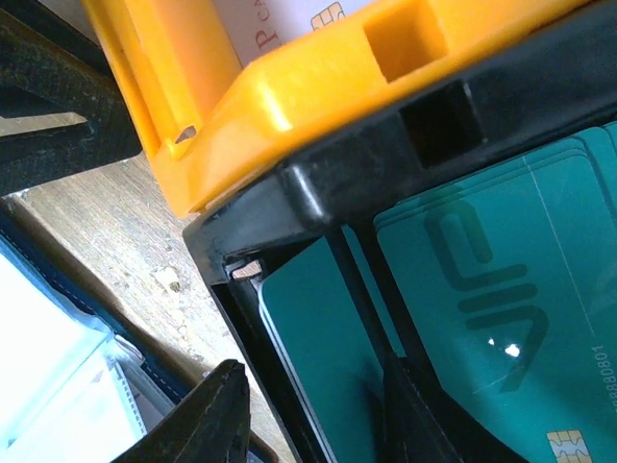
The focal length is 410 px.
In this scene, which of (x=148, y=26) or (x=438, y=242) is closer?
(x=148, y=26)

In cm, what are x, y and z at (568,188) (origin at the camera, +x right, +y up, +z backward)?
(6.0, 1.0, -9.2)

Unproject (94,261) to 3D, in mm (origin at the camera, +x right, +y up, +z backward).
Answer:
(-73, -10, -139)

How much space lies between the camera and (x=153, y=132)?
93 mm

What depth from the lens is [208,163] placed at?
0.064 metres

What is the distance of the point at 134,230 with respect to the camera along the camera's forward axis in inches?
5.30

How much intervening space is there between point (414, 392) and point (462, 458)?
2.1 cm

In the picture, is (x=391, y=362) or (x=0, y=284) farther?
(x=0, y=284)

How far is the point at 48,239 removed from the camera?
14.1 cm

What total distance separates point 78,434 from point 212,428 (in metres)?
0.093

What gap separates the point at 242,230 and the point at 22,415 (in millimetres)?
132

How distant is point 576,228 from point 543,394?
4.4 centimetres

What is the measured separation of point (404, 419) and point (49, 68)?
0.101 m

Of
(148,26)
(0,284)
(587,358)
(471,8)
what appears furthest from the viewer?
(0,284)

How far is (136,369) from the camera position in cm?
13.4

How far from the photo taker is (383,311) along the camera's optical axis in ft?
0.352

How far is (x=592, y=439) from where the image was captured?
10.1cm

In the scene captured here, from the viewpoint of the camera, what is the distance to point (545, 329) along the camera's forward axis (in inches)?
3.91

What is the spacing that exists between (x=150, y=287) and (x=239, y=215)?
9.2cm

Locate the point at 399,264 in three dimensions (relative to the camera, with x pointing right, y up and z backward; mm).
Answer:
(24, -9, -107)

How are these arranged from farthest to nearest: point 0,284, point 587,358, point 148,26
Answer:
point 0,284 > point 587,358 > point 148,26

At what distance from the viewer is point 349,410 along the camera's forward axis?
0.281ft

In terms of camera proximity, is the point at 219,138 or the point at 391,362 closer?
the point at 219,138
